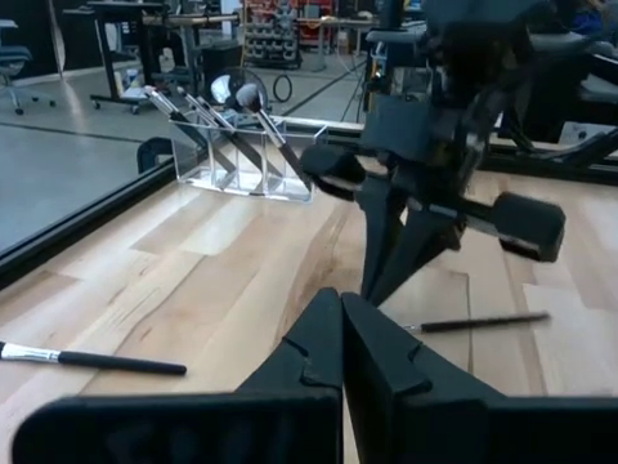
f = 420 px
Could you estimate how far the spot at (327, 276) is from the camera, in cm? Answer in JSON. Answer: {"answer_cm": 35.6}
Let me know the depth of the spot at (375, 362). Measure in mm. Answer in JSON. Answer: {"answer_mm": 70}
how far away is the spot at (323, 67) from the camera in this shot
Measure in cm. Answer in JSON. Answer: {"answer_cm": 477.4}
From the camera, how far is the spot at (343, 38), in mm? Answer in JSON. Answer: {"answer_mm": 4707}
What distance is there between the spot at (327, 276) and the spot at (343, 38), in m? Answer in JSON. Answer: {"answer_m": 4.900}
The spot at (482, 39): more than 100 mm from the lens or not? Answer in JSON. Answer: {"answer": true}
